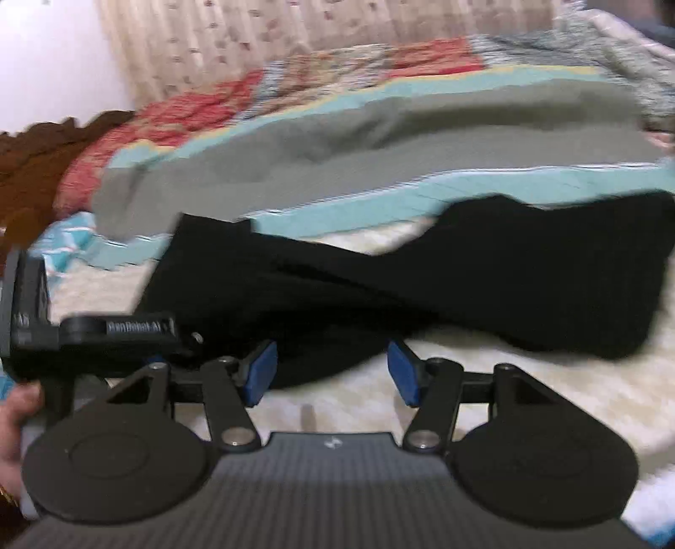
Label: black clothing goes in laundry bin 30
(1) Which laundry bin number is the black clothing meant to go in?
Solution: Bin 30
(2) Range to point (400, 124) in millimetres?
Solution: 470
(3) Point (297, 380) nearer to the lens than the patchwork cover @ (262, 93)?
Solution: yes
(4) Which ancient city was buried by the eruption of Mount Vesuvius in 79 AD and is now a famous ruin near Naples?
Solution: The city was Pompeii.
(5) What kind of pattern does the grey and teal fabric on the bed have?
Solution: It has wide stripes or bands of color.
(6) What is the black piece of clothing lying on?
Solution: The bed
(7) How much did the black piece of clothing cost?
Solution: I can't tell its price from the photo.
(8) Taking depth into account, what's the distance between point (400, 124) and the patchwork cover @ (262, 93) in millimetres?
Solution: 574
